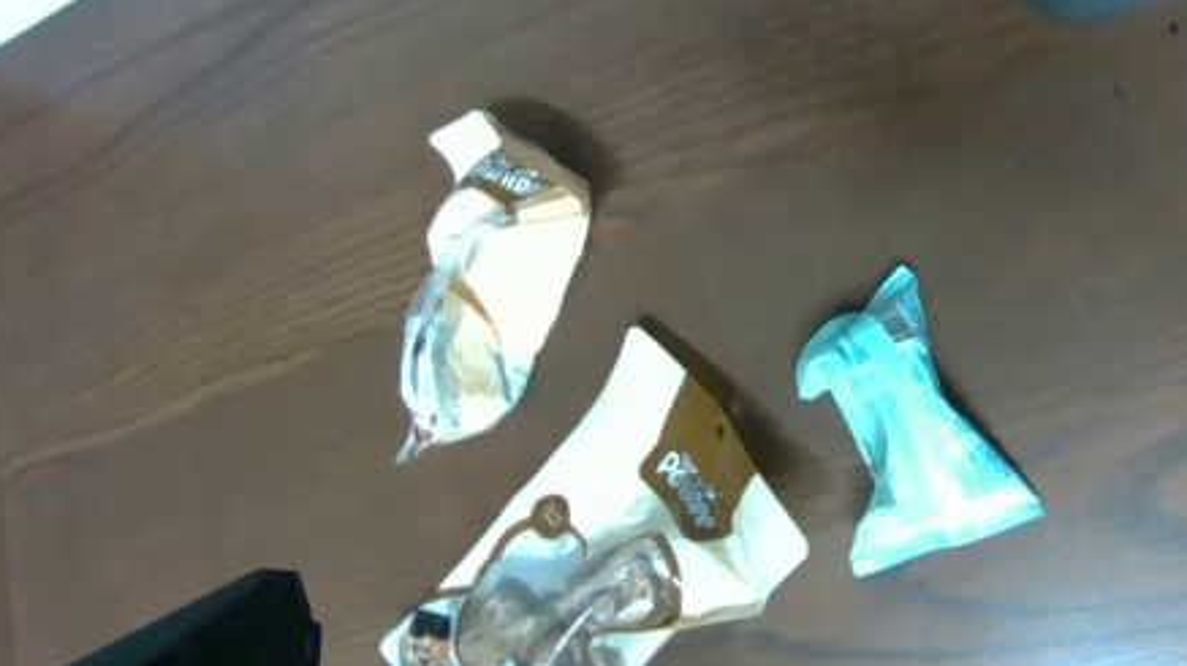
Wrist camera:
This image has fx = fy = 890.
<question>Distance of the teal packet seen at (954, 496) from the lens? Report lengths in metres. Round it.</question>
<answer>about 0.38 m</answer>
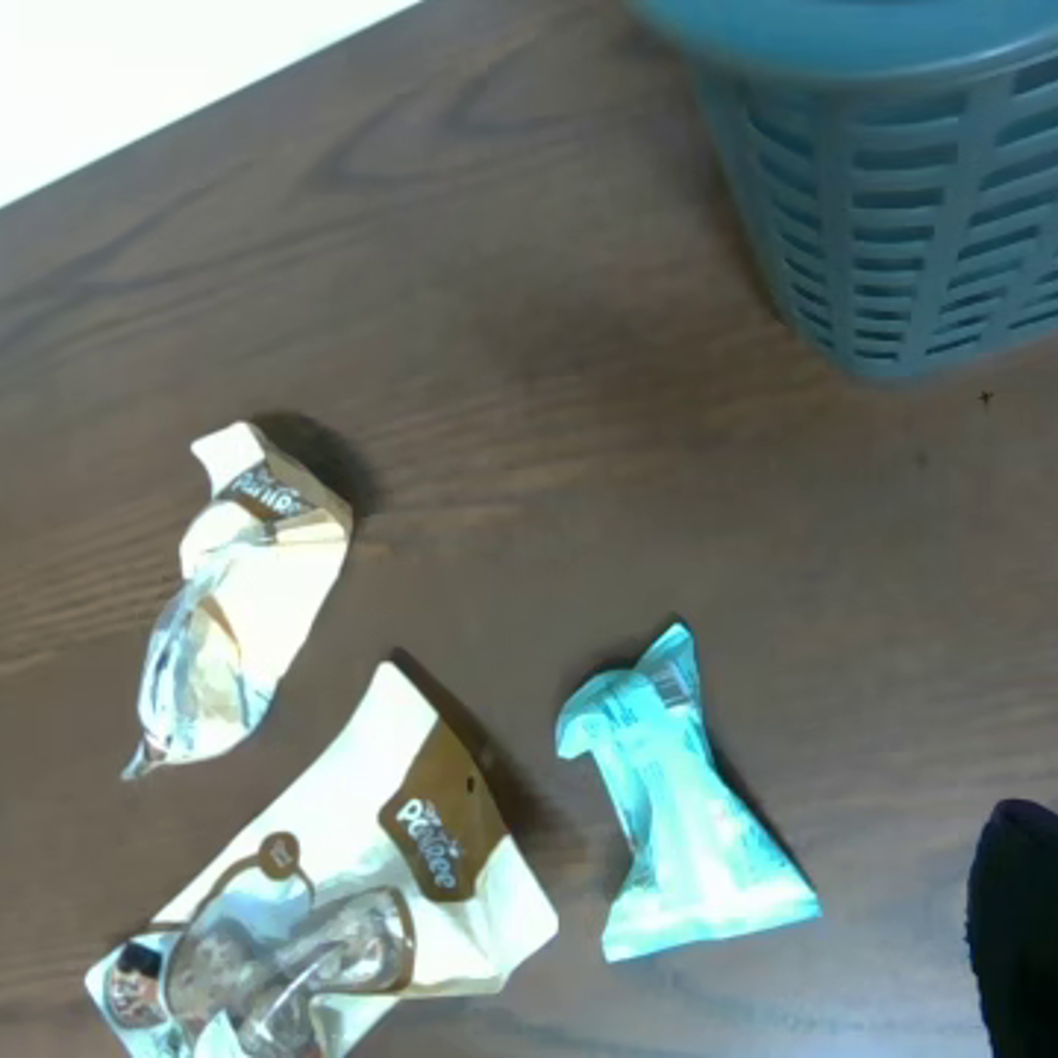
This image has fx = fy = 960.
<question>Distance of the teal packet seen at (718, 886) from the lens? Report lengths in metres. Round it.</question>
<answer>about 0.37 m</answer>
